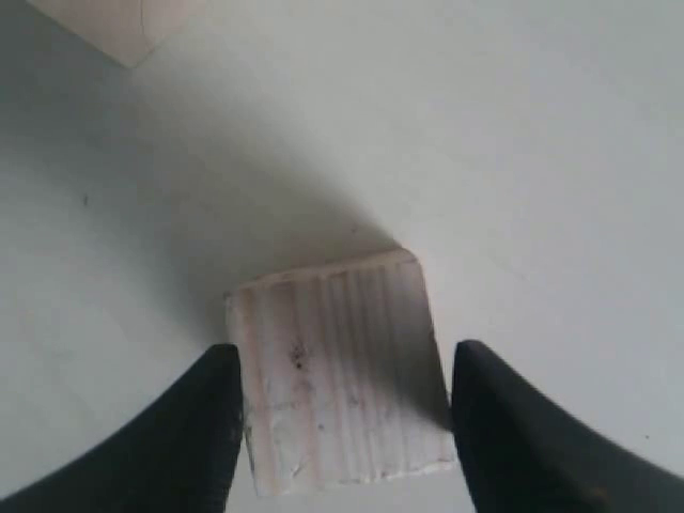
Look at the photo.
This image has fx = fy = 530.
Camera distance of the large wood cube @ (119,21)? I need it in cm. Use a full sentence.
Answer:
From where the picture was taken, the large wood cube @ (119,21) is about 15.4 centimetres away.
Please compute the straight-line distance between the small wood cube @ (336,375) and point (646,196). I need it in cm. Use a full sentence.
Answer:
The small wood cube @ (336,375) and point (646,196) are 11.9 centimetres apart.
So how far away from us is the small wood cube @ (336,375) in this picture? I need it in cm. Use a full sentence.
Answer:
In camera coordinates, the small wood cube @ (336,375) has a depth of 12.7 centimetres.
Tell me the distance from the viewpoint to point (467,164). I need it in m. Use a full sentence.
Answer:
In camera coordinates, point (467,164) has a depth of 0.174 metres.
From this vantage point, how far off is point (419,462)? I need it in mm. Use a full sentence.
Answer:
In camera coordinates, point (419,462) has a depth of 126 millimetres.
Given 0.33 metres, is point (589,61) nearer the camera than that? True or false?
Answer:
True
